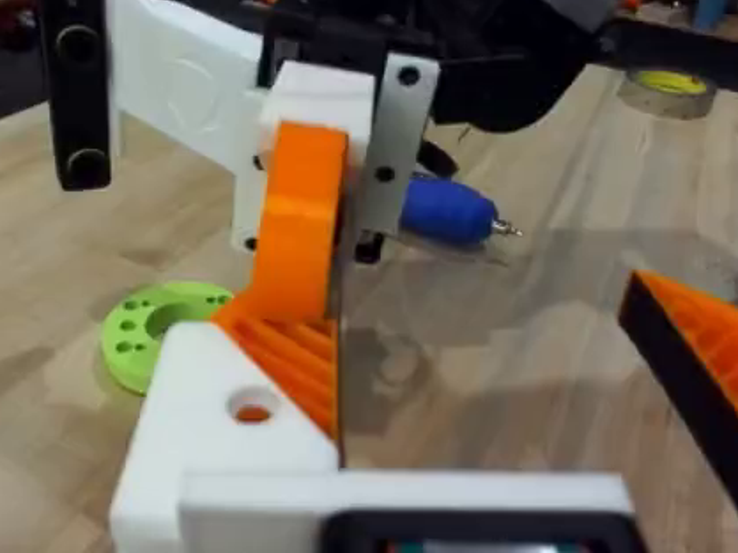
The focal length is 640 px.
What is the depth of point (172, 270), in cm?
46.8
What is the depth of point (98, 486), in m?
0.319
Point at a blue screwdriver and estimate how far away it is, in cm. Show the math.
Position in the image: (443, 208)
Opposite edges: (453, 247), (471, 188)
Apparent size = sqrt((471 - 453)**2 + (247 - 188)**2) = 62 px
Physical size ~ 4.8 cm
Distance from the camera = focal length * physical size / apparent size = 640 * 4.8 / 62 = 49.5 cm
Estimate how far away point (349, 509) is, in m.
0.102
